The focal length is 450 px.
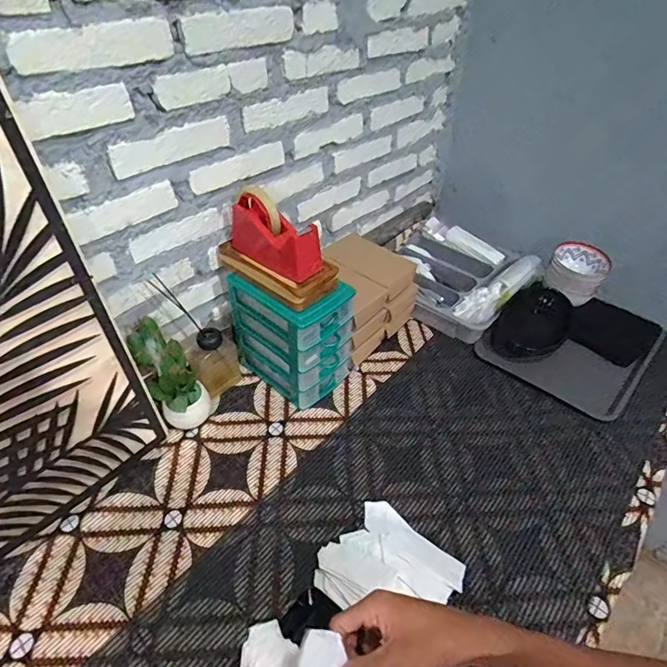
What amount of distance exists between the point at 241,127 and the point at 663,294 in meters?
1.03

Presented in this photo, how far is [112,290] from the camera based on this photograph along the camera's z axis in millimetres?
666

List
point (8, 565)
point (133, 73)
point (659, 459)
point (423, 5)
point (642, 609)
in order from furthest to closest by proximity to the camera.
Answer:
point (642, 609) > point (423, 5) > point (659, 459) > point (8, 565) > point (133, 73)

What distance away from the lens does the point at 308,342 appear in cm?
71.8

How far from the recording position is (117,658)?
53.4 centimetres

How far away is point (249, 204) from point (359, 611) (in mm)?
576

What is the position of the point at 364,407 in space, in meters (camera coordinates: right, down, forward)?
(0.058, 0.138, 0.818)

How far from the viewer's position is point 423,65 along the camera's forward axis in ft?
3.16

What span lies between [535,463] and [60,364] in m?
0.73

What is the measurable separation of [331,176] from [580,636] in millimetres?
844

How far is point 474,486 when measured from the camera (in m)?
0.70

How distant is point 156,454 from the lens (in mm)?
738

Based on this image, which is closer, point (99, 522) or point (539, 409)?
point (99, 522)

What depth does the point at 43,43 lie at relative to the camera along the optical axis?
47.9 centimetres

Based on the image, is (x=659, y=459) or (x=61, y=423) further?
(x=659, y=459)

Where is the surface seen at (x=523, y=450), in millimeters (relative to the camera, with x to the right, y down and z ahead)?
(322, 199, 745)

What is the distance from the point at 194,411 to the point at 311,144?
52.6 cm

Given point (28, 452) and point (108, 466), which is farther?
point (108, 466)

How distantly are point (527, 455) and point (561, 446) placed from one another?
6.3cm

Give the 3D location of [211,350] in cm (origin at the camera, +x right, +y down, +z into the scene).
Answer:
(-21.6, 3.1, 79.4)

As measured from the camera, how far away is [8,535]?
61.7 cm

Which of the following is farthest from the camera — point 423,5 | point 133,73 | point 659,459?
point 423,5

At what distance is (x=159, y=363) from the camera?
722mm
